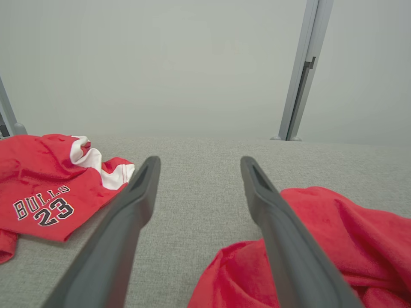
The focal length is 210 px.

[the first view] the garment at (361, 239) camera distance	16.3 cm
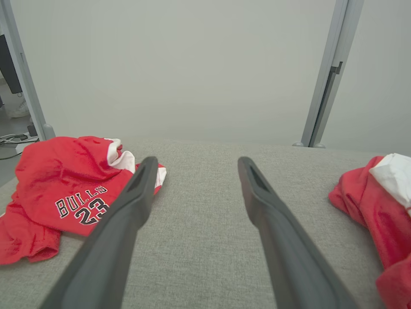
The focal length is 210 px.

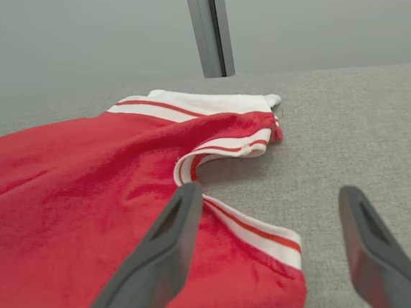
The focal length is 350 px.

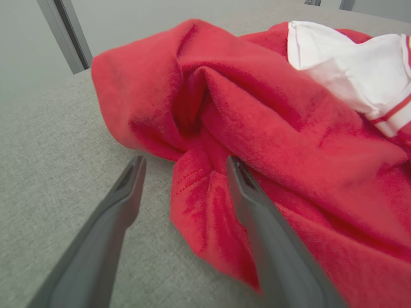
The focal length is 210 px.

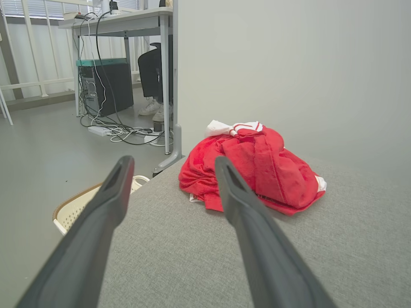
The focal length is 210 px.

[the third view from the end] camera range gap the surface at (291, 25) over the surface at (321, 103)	32.1 cm
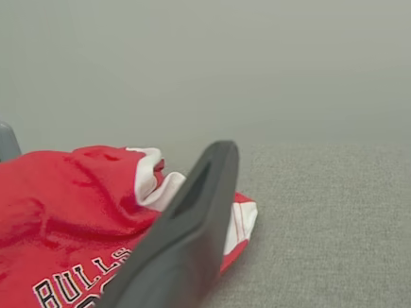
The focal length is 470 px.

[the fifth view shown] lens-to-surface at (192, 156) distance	37.6 cm
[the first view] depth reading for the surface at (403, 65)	58.4 cm
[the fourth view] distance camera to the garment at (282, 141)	9.4 cm
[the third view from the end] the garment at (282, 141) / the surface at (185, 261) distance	7.4 cm
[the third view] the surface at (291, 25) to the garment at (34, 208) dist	54.6 cm
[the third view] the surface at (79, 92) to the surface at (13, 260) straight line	27.1 cm
